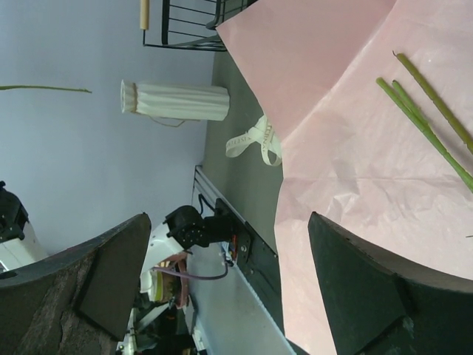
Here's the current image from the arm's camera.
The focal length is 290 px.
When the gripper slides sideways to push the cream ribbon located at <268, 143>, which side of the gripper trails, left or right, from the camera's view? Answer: left
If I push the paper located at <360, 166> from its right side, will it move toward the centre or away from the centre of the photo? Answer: toward the centre
